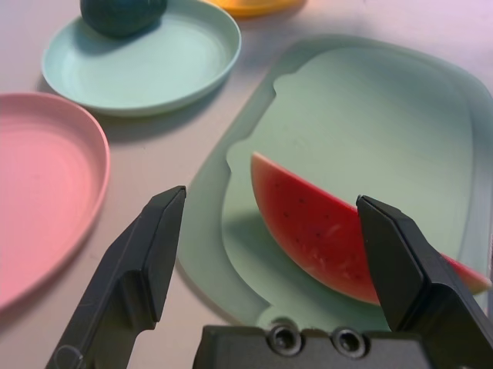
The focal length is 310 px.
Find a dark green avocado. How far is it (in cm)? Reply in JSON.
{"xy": [115, 18], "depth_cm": 32.4}
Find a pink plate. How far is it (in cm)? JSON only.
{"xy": [54, 144], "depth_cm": 26.3}
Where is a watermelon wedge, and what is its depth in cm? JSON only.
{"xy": [316, 227], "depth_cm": 15.9}
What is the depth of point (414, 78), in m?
0.308
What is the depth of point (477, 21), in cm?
35.8
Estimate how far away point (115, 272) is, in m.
0.077
